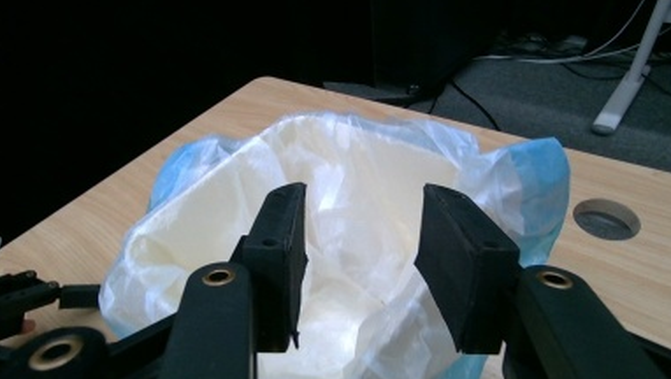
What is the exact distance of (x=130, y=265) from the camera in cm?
19.9

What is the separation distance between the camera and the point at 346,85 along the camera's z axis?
5.805 ft

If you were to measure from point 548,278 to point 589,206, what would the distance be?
0.35 metres

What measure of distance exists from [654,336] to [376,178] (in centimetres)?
22.0

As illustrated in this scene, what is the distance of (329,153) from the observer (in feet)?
0.90

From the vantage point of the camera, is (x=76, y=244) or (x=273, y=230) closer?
(x=273, y=230)

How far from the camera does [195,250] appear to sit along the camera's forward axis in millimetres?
238

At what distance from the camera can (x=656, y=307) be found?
27.7 cm

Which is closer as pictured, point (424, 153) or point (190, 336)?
point (190, 336)

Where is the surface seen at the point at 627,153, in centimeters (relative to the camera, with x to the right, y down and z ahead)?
(97.1, -12.0, 126.9)

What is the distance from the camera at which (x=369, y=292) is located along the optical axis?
11.66 inches

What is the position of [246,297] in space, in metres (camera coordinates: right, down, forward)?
(-0.015, 0.018, 0.064)

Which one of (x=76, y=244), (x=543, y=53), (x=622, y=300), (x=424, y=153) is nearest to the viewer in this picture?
(x=424, y=153)

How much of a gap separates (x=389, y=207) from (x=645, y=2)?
6.022 ft

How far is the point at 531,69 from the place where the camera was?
173.8 cm

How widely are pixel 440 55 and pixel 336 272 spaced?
150.5 cm

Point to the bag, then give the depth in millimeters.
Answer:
[373, 181], 260 millimeters

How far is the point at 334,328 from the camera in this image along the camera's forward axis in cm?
29.1
